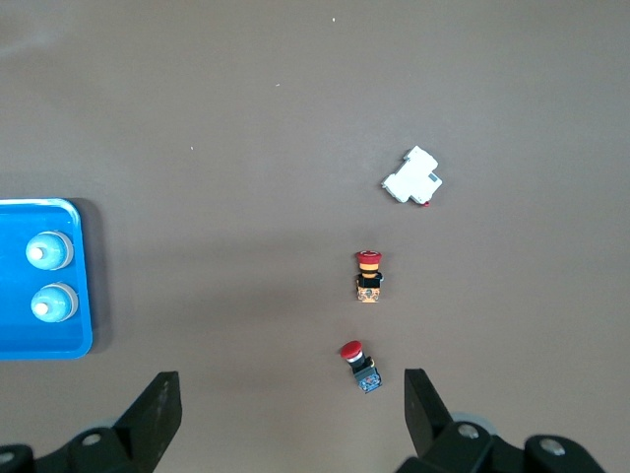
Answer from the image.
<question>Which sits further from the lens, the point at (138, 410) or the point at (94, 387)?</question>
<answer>Comparing the point at (94, 387) with the point at (138, 410), the object at greater depth is the point at (94, 387).</answer>
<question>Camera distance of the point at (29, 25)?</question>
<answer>From the look of it, the point at (29, 25) is 23.3 inches from the camera.</answer>
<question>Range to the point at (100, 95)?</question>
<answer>The camera is separated from the point at (100, 95) by 23.6 inches.</answer>
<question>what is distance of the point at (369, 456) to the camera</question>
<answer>The point at (369, 456) appears at a camera distance of 25.9 inches.</answer>
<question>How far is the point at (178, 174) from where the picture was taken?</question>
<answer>The camera sees the point at (178, 174) at a depth of 24.0 inches.</answer>
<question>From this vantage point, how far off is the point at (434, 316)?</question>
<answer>The point at (434, 316) is at a depth of 24.5 inches.</answer>
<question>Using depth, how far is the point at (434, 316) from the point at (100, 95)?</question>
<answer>The point at (100, 95) lies at a distance from the point at (434, 316) of about 25.3 inches.</answer>
